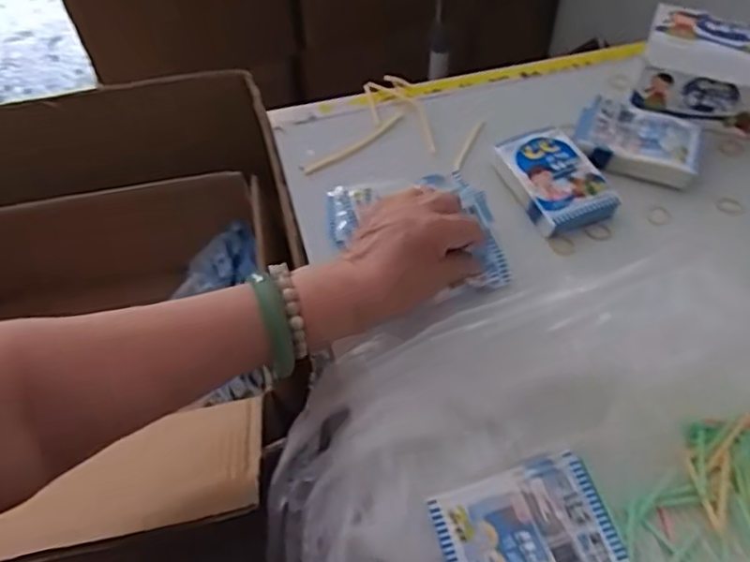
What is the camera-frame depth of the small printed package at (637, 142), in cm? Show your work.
Edges: (575, 126), (698, 160)
Actual span parallel to the image plane ≈ 11.7 cm
Apparent span = √((698 − 575)² + (160 − 126)²) = 128 px
Focal length ≈ 660 px
Distance = focal length × actual span ÷ apparent span = 660 × 11.7 ÷ 128 = 60.3 cm
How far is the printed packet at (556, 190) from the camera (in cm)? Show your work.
Edges: (523, 134), (587, 225)
Actual span parallel to the image plane ≈ 9.8 cm
Apparent span = √((587 − 523)² + (225 − 134)²) = 111 px
Distance = focal length × actual span ÷ apparent span = 660 × 9.8 ÷ 111 = 58.3 cm
